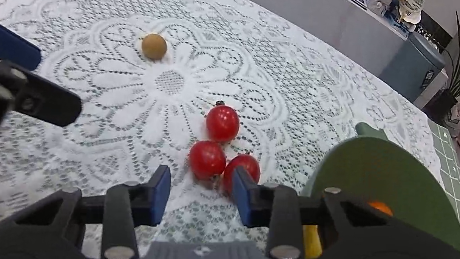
Q1. Camera-wise, the small brown fruit or the red cherry tomato near column 223, row 118, which is closer? Use a full sentence.
A1. Between the small brown fruit and the red cherry tomato near column 223, row 118, the lens is nearest to the red cherry tomato.

Q2. How wide must the gripper open to fit around the small brown fruit? Tell me briefly.
A2. Measured across, the small brown fruit comes to 26 millimetres.

Q3. What's the straight distance from the red cherry tomato near column 223, row 118 over to the small brown fruit near column 153, row 44? Use a full sentence.
A3. The red cherry tomato near column 223, row 118 and the small brown fruit near column 153, row 44 sit about 112 millimetres from each other.

